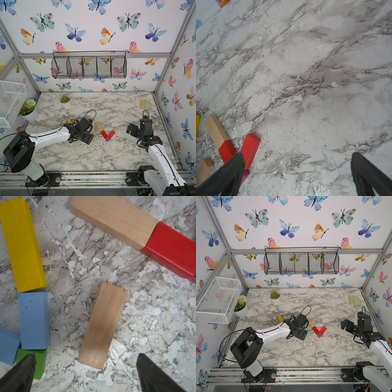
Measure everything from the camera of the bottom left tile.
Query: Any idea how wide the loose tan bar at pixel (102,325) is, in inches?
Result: ~1.2 inches
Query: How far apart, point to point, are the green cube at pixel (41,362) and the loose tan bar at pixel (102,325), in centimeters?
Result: ~7.8 centimeters
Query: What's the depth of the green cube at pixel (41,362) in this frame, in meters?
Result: ~0.126 meters
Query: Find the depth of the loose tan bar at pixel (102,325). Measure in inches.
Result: ~4.9 inches
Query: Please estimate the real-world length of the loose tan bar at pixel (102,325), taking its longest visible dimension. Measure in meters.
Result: ~0.090 meters
